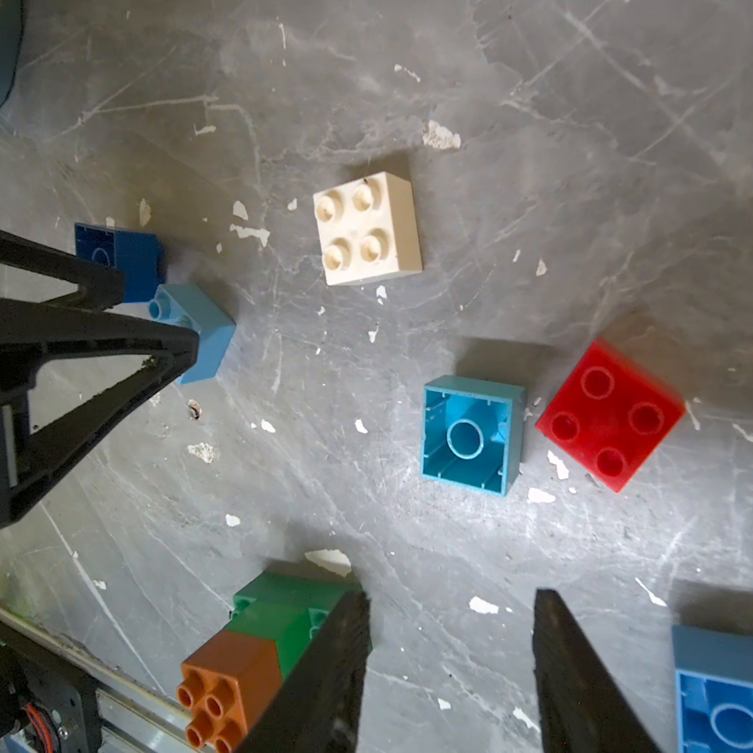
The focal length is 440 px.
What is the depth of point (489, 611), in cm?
18.3
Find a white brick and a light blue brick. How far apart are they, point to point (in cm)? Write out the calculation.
White brick: at (363, 211), depth ≈ 15.4 cm
Light blue brick: at (180, 304), depth ≈ 20.2 cm
Difference in the image plane ≈ 9.6 cm
Depth difference = 20.2 - 15.4 = 4.8 cm
Straight-line distance = √(difference in the image plane² + depth difference²) = √(9.6² + 4.8²) = 10.7 cm
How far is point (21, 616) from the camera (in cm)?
34.7
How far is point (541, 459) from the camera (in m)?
0.166
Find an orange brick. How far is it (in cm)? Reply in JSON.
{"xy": [232, 678], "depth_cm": 16.5}
